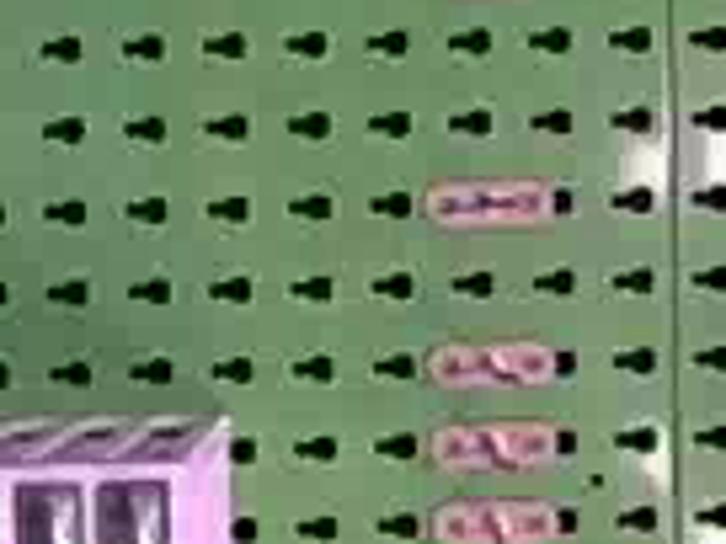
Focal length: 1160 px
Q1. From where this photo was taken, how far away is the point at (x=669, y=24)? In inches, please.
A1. about 27.5 in

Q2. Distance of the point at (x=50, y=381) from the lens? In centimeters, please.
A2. about 71.9 cm

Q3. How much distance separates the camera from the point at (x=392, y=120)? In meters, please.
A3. about 0.735 m

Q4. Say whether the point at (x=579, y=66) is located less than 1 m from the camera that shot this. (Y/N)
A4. Y

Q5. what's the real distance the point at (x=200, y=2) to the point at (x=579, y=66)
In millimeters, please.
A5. about 235 mm

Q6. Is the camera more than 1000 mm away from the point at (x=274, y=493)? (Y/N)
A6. N

